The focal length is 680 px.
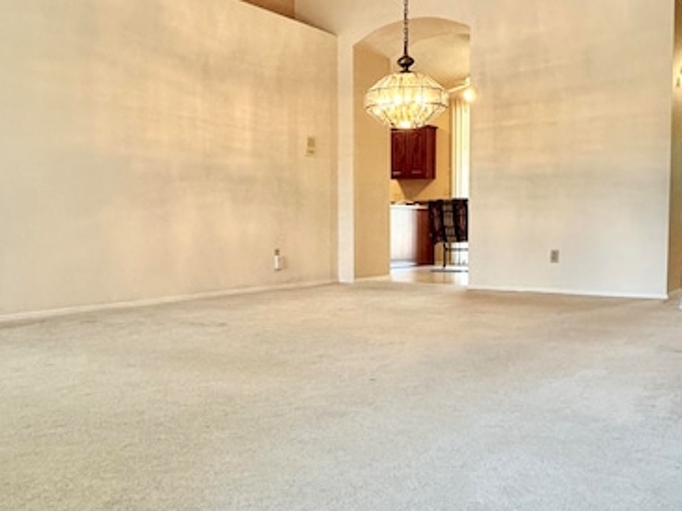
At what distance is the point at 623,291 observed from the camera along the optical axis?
5.80 meters

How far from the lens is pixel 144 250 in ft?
17.4

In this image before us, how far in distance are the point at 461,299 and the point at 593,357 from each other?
252 centimetres

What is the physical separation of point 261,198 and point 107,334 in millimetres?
2867

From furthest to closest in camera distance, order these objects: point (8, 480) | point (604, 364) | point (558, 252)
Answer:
point (558, 252), point (604, 364), point (8, 480)

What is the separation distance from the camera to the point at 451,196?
38.6 ft

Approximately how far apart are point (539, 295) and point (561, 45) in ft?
7.23

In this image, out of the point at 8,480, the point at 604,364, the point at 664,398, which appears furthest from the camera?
the point at 604,364

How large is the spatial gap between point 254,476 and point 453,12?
586 cm

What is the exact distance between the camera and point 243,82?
6210mm

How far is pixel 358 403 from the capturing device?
7.39ft

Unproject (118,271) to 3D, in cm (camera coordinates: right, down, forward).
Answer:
(-168, 12, 509)

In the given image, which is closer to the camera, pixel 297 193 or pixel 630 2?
pixel 630 2

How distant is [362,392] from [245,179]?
4100 millimetres

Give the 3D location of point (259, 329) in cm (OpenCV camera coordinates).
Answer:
(-48, 44, 397)

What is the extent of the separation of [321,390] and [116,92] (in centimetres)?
353

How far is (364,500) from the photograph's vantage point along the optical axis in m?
1.45

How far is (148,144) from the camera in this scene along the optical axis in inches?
209

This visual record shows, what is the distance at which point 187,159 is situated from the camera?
564 cm

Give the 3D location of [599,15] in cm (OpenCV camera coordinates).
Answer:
(219, -203, 587)

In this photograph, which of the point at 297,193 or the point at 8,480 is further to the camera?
the point at 297,193

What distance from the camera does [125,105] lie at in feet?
16.9

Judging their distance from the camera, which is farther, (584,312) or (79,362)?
(584,312)
